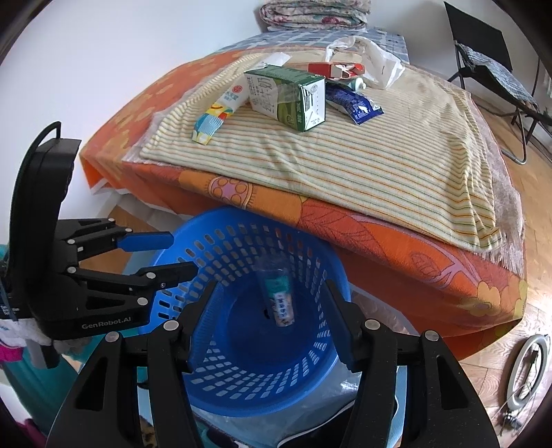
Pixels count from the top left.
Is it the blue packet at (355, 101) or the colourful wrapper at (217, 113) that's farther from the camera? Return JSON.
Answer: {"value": "colourful wrapper"}
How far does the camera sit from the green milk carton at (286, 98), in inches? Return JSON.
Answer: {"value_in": 8.0}
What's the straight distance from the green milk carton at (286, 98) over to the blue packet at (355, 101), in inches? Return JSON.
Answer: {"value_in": 3.8}
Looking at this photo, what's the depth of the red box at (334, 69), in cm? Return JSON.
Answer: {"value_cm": 20.2}
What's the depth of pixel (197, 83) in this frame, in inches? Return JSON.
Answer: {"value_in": 17.5}
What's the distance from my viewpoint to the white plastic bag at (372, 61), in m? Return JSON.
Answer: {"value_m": 0.245}
